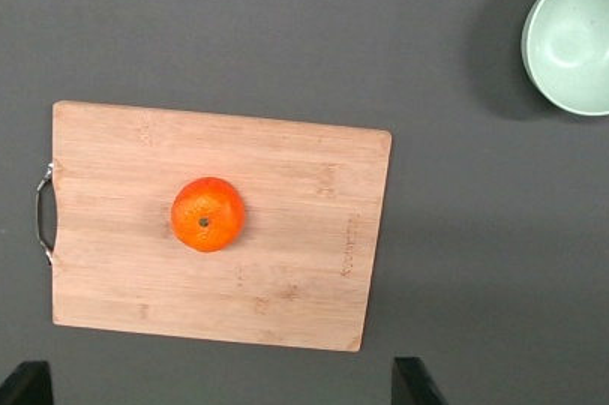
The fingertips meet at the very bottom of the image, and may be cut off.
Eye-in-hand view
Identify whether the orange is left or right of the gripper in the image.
left
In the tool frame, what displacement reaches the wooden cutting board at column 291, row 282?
4.1 centimeters to the right / 8.5 centimeters down / 43.1 centimeters forward
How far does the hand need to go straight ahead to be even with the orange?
~36.3 centimeters
